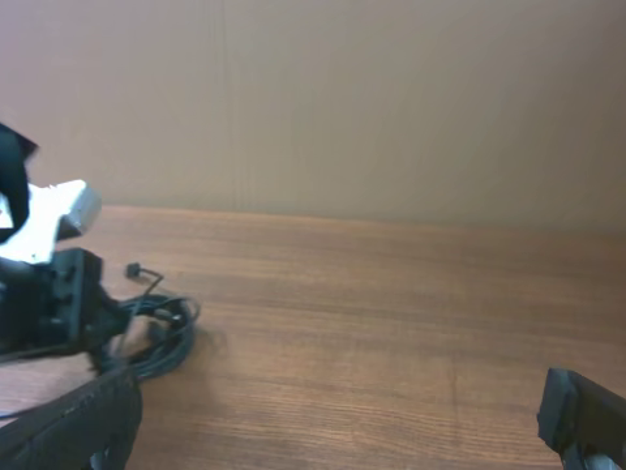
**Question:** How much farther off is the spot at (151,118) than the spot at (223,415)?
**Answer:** about 12.2in

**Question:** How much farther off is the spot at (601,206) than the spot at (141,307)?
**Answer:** about 6.8in

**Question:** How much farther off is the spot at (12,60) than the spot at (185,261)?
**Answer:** about 4.0in

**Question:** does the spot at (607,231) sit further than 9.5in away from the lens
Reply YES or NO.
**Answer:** YES

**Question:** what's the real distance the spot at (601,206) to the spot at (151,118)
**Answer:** about 26.0in

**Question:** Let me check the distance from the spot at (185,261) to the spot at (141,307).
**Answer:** about 5.0in

